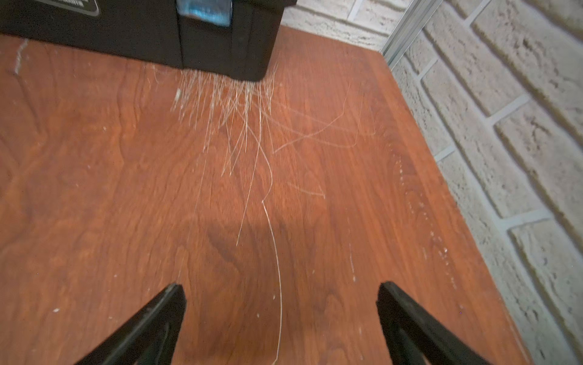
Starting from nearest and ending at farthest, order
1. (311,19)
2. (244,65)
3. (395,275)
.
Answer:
(395,275), (244,65), (311,19)

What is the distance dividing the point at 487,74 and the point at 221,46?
1.153 feet

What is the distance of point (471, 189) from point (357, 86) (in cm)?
21.2

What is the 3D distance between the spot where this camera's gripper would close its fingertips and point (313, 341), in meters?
0.09

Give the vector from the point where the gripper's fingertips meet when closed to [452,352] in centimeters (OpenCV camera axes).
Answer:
(4.7, -0.5, -3.7)

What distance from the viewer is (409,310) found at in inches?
2.94

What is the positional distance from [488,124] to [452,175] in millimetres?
73

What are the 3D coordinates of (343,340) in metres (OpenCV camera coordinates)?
(0.046, 0.114, 0.157)

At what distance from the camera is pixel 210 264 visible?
0.15 meters

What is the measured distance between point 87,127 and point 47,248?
9.5 cm

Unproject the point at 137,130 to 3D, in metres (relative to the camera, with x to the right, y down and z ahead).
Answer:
(-0.135, -0.042, 0.187)

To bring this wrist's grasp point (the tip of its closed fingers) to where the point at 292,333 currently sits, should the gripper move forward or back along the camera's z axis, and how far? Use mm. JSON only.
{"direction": "forward", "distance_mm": 54}

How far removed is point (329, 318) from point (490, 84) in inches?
13.74

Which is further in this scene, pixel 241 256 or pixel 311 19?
pixel 311 19

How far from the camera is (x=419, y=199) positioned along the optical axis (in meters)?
0.26

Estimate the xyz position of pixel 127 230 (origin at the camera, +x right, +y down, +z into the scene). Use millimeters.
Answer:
(-114, 34, 149)

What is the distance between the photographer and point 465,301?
208 millimetres

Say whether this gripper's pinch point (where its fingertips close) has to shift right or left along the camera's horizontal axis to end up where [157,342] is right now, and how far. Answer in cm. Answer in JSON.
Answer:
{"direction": "left", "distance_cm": 5.1}

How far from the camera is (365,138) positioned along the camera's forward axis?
0.905 feet

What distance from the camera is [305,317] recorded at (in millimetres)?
156

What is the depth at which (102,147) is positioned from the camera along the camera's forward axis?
0.17 meters

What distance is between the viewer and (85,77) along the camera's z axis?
197mm

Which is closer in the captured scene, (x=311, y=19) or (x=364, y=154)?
(x=364, y=154)

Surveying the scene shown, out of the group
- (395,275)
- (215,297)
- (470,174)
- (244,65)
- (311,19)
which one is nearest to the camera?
(215,297)

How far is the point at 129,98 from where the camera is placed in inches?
7.87

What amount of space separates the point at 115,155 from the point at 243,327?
164 millimetres

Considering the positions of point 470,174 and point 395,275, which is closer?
point 395,275
